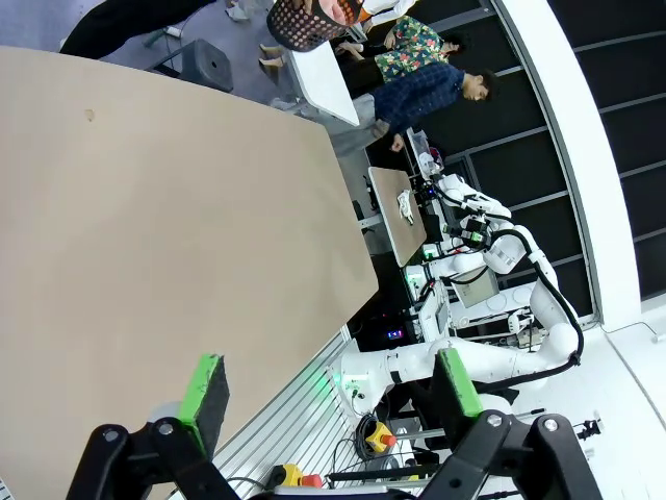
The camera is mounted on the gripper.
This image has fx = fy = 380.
Give the depth of pixel x=7, y=260 relative to the camera.
Options: 0.19 meters | 0.28 meters
Answer:
0.28 meters
Depth reading at the tan table located at x=157, y=230?
Options: 0.49 meters | 0.87 meters
Answer:
0.49 meters
Say which is nearer to the lens: pixel x=495, y=66 or pixel x=623, y=375.
Options: pixel x=495, y=66 | pixel x=623, y=375
Answer:
pixel x=623, y=375
